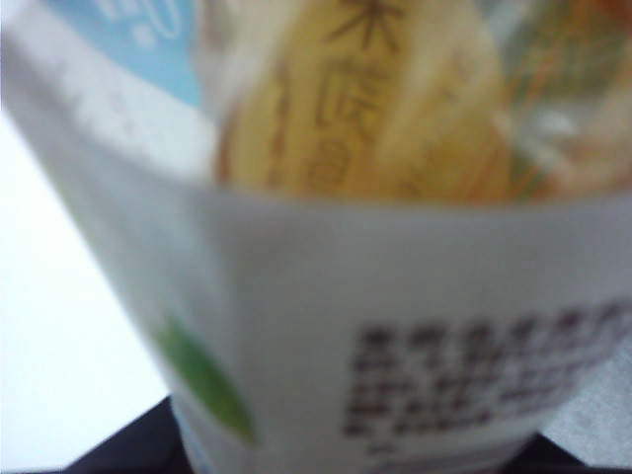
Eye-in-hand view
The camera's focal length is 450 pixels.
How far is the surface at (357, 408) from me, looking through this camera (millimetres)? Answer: 221 mm
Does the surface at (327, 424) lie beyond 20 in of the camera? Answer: nope
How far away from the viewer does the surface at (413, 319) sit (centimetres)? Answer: 24.0 cm
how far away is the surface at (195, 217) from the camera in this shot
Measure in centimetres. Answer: 25.3 cm
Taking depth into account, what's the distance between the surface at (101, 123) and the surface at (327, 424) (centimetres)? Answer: 21.9 cm
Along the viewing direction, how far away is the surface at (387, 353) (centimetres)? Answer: 23.2 cm
